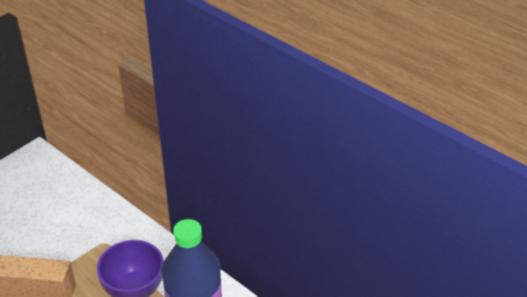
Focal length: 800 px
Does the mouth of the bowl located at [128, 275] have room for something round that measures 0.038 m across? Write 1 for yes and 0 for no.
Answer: 1
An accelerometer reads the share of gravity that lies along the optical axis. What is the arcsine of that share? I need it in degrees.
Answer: about 42°
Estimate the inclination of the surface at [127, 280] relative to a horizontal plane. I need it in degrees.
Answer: about 0°
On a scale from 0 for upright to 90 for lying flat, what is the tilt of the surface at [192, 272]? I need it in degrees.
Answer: about 26°
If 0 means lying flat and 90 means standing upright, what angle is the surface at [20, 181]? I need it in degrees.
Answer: about 0°
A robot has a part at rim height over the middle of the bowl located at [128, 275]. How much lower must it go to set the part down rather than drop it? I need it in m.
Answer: about 0.043 m
